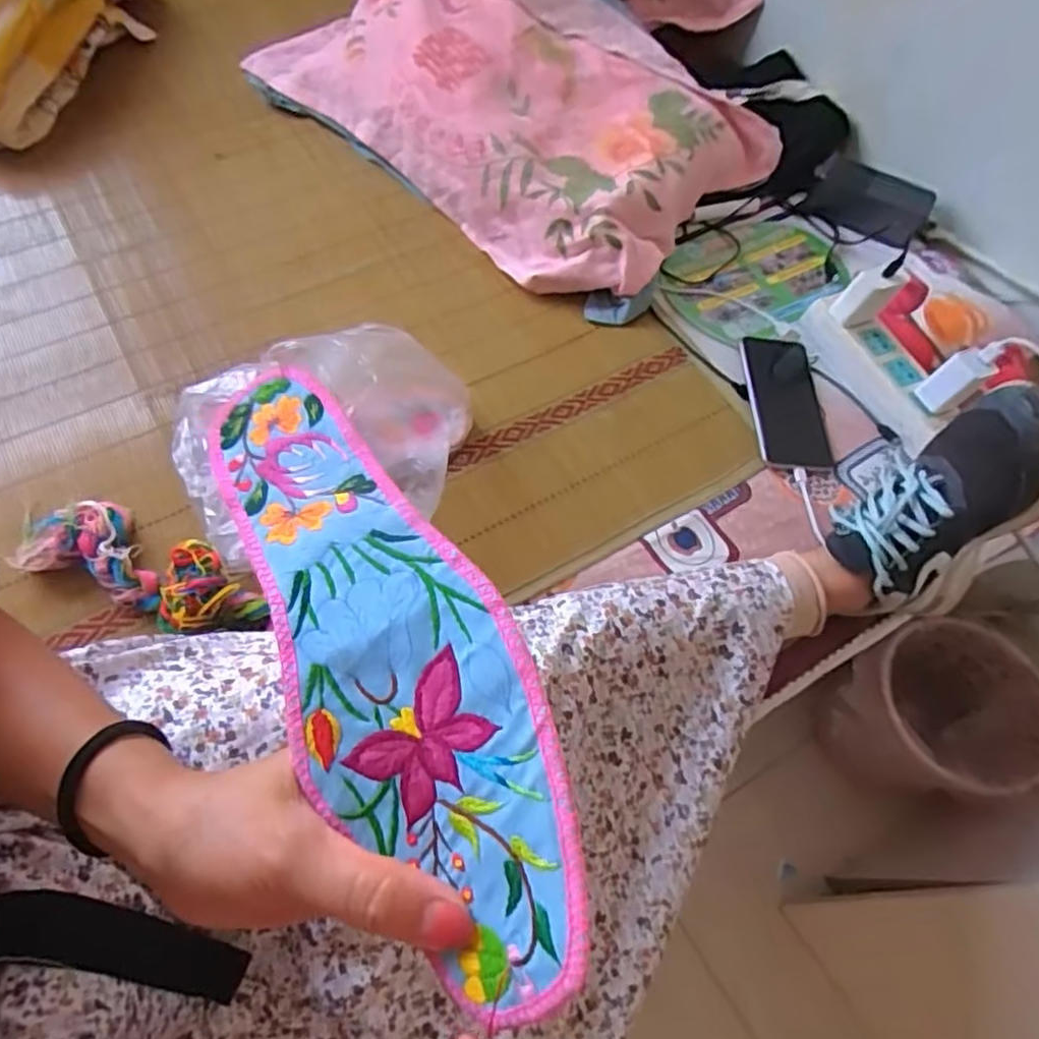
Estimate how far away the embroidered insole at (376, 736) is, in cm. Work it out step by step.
Edge pixels: (293, 367), (513, 1027)
Real size ≈ 24.2 cm
Apparent size = √((513 - 293)² + (1027 - 367)²) = 696 px
Focal length ≈ 680 px
Depth = focal length × real size / apparent size = 680 × 24.2 / 696 = 23.6 cm
